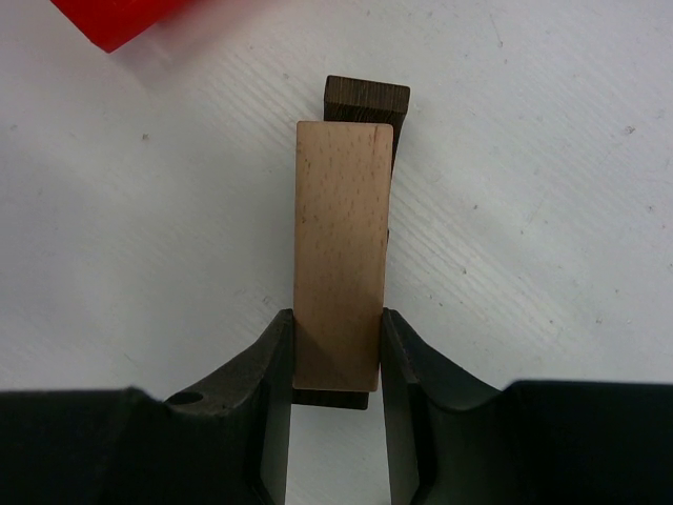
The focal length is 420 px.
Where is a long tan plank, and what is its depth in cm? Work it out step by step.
Position in the image: (344, 158)
Endpoints: (340, 390), (345, 123)
Size in the image = sqrt((345 - 340)**2 + (390 - 123)**2) = 267 px
True size ~ 9.1 cm
Distance from the camera = focal length * true size / size in the image = 420 * 9.1 / 267 = 14.3 cm
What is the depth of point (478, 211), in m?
0.18
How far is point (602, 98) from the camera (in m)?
0.17
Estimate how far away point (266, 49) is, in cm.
17.0
